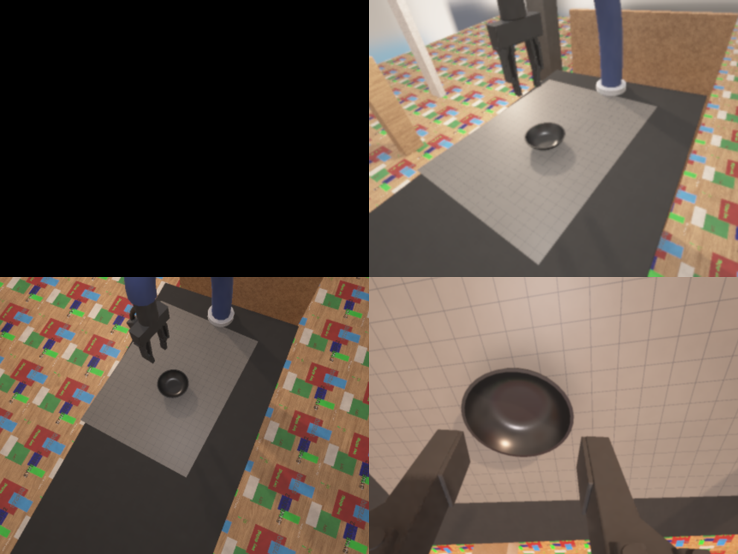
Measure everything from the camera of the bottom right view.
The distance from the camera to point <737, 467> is 27.5 cm.
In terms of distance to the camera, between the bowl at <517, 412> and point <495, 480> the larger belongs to point <495, 480>.
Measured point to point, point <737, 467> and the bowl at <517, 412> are 25.6 cm apart.
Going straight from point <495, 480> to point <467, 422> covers 12.6 cm.
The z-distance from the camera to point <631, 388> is 21.1 cm.
